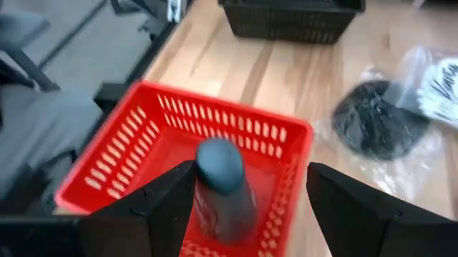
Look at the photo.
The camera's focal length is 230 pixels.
What is the depth gap between the gripper fingertips and the red tray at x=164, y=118, along the approach direction only? [mm] A rough figure will do. Leave out the unit.
119
How far to the left or right of where the gripper is pointing is the red tray? [mm] A rough figure will do.
73 left
